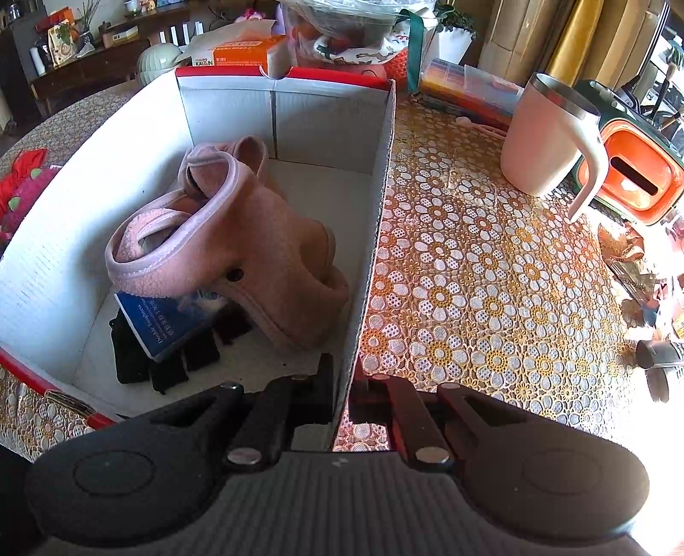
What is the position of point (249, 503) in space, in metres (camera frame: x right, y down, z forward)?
(-0.015, 0.037, 0.043)

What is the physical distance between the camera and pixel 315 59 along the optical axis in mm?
337

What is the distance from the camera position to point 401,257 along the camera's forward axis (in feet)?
0.84

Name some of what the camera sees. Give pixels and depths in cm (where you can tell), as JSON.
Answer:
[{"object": "blue booklet", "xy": [163, 320], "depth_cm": 17.4}, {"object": "orange-green container", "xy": [633, 170]}, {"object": "pink fleece garment", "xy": [257, 256], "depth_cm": 17.4}, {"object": "pink mug", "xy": [543, 140], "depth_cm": 25.5}]

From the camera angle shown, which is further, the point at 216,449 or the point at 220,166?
the point at 220,166

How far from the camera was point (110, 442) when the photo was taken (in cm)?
4.9

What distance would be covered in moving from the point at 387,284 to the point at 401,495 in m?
0.20

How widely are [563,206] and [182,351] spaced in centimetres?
42.7

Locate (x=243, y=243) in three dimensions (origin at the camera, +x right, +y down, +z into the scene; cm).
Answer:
(-5.6, -2.4, 17.8)

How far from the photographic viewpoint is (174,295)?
0.16 meters

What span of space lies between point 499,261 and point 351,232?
13.5 centimetres

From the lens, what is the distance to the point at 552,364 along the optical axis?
0.705 ft

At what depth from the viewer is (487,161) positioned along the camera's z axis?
0.34 m

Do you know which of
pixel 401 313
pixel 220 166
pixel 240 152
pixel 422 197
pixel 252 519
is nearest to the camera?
pixel 252 519

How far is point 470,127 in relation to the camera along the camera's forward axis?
1.247ft

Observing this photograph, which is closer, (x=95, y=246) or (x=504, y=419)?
(x=504, y=419)

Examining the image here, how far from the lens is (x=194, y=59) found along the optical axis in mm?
350

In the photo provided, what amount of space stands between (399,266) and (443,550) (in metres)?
0.23
